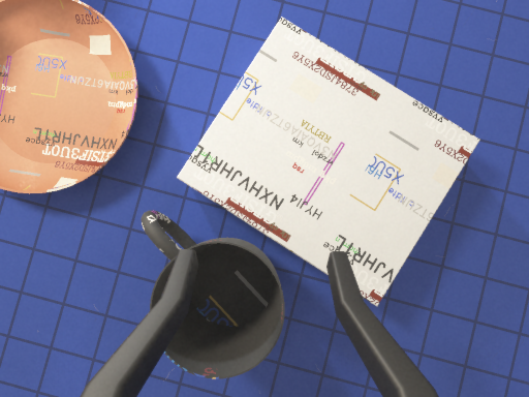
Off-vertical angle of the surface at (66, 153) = 90 deg
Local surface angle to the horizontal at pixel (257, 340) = 87 deg
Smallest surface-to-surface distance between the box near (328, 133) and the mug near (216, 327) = 0.011 m
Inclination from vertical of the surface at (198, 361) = 1 deg
